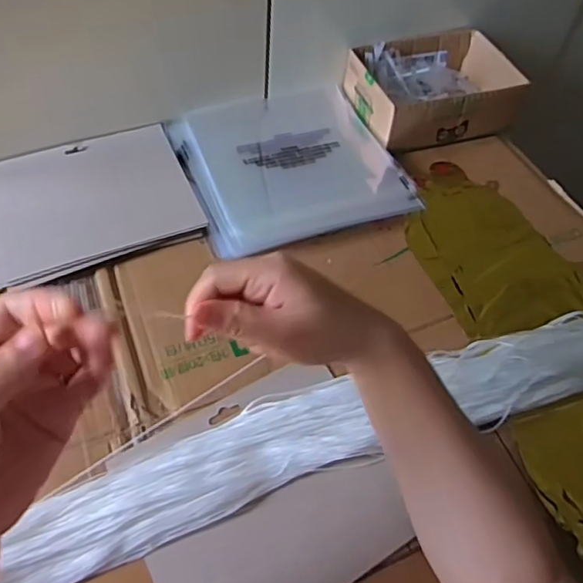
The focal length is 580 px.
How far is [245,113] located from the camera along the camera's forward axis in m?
0.71

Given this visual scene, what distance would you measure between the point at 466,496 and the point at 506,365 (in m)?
0.17

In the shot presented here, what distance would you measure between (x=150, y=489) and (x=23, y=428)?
18.8 cm

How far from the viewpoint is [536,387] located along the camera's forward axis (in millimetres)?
506

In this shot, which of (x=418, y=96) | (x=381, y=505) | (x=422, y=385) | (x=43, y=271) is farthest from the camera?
(x=418, y=96)

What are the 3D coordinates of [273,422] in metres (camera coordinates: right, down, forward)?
(-0.014, 0.103, 0.467)

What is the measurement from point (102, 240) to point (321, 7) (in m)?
0.39

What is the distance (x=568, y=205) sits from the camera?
26.14 inches

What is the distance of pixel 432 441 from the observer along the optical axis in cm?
36.3

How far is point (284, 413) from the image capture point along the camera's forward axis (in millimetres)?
471

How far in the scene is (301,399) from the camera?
0.48m

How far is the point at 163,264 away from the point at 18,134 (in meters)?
0.24

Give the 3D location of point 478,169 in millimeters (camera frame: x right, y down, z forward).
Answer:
(232, -152, 710)

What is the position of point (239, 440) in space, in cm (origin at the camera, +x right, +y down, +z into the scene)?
(-4.0, 11.4, 45.8)

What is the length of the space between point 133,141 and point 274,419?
0.36 meters

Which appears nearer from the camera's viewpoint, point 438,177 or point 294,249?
point 294,249

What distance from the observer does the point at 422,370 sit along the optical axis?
1.166 feet

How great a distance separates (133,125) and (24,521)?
450 millimetres

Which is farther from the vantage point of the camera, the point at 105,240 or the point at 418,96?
the point at 418,96

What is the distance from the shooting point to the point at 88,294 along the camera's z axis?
1.793ft

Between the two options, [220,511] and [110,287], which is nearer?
[220,511]

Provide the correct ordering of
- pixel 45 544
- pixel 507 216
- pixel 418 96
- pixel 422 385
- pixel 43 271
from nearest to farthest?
pixel 422 385 < pixel 45 544 < pixel 43 271 < pixel 507 216 < pixel 418 96

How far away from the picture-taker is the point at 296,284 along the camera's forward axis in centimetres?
31.9
